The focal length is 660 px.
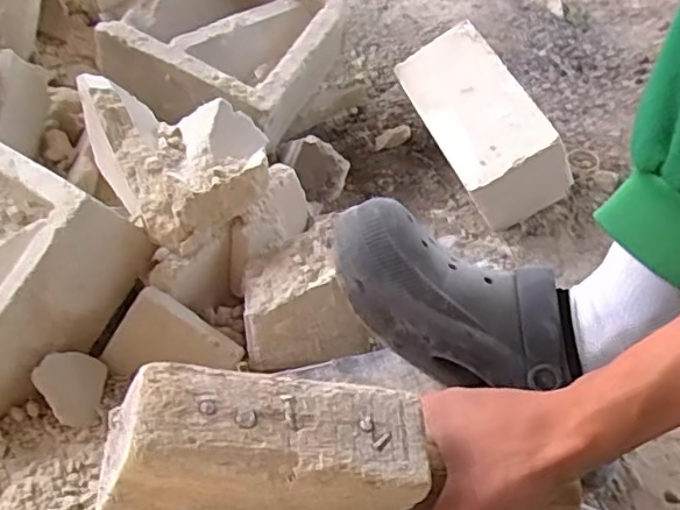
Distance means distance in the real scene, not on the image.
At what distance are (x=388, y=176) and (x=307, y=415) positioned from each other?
481 millimetres

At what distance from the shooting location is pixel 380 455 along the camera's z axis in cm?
30.3

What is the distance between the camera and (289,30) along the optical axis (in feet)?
2.372

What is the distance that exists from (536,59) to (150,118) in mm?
560

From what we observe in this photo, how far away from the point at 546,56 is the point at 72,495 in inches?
31.06

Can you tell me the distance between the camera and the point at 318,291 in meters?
0.540

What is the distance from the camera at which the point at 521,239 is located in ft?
2.299

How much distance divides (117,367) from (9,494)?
0.391 feet

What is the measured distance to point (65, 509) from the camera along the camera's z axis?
47.6cm

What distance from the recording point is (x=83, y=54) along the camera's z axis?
83.7 cm

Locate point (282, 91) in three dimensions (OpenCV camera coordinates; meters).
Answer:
(-0.058, -0.164, 0.663)

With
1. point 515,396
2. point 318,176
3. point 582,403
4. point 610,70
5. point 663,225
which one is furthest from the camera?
point 610,70

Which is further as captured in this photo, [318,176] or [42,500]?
[318,176]

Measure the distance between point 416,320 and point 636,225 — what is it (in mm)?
156

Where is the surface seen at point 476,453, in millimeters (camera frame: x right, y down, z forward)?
(70, 101, 339)

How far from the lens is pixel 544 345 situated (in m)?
0.448

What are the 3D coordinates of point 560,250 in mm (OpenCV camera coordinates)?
(226, -4, 680)

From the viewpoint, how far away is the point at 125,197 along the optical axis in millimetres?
584

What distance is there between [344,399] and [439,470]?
0.075m

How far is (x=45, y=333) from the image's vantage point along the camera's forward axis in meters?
0.526

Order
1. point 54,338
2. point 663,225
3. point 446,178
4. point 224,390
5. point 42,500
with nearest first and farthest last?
point 224,390 → point 663,225 → point 42,500 → point 54,338 → point 446,178

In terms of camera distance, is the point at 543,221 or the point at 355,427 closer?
the point at 355,427

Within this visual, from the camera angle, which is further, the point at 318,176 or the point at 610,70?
the point at 610,70
